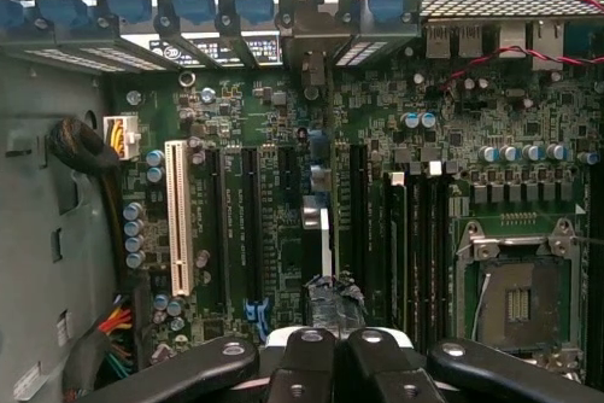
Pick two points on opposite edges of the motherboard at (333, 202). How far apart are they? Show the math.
Real size ≈ 27.6 cm
Edges: (122, 203), (591, 201)
Size in pixels = sqrt((591 - 122)^2 + (203 - 201)^2) = 469 px
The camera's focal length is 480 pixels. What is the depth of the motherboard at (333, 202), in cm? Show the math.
Distance = focal length * real size / size in pixels = 480 * 27.6 / 469 = 28.2 cm
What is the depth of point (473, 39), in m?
0.26
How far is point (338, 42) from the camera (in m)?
0.18
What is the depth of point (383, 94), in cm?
27.3
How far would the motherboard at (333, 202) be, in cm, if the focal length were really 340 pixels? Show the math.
Distance = focal length * real size / size in pixels = 340 * 27.6 / 469 = 20.0 cm
